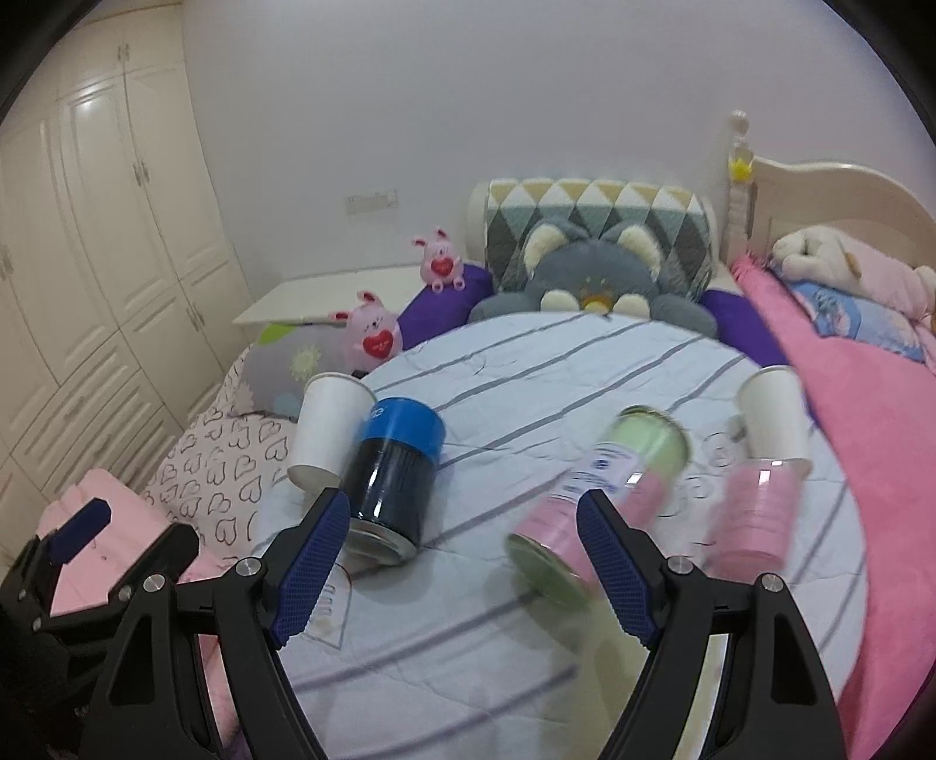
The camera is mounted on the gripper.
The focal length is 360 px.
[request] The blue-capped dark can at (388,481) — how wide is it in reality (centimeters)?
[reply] I'd estimate 5.9 cm.
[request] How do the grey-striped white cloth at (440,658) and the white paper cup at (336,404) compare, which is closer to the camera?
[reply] The grey-striped white cloth, I think.
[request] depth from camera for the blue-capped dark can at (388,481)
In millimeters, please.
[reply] 226 mm, roughly.
